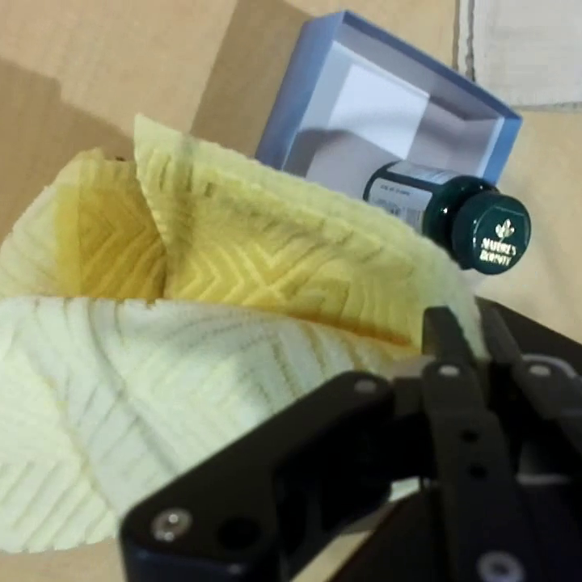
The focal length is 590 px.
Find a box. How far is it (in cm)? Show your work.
Pixel: (377, 106)
Edges: (284, 79), (505, 162)
Span in the image = √((505 - 284)² + (162 - 79)²) = 236 px
Actual span ≈ 13.4 cm
Depth = focal length × actual span / span in the image = 590 × 13.4 / 236 = 33.5 cm
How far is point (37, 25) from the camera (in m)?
0.274
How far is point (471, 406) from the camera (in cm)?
11.0
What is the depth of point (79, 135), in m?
0.295
